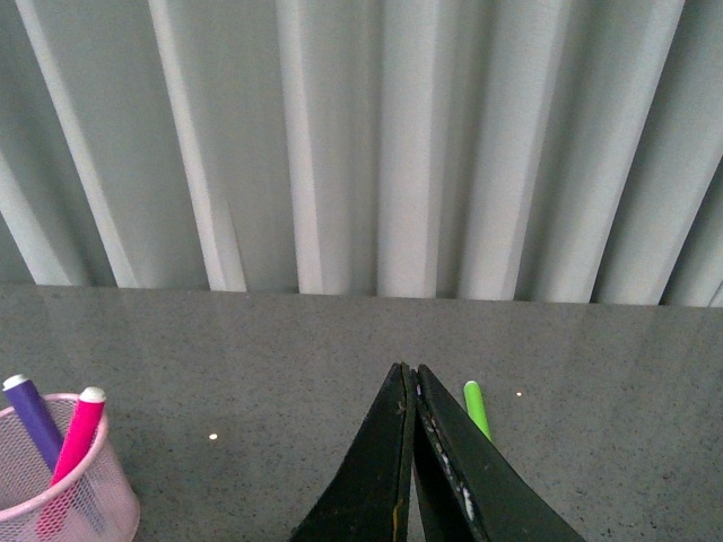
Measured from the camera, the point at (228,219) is 0.554 m away.
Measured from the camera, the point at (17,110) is 0.518 m away.
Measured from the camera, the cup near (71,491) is 0.257 m away.
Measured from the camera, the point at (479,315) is 0.563 m away.
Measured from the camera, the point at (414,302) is 0.590 m away.
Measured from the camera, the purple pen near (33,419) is 0.285 m away.
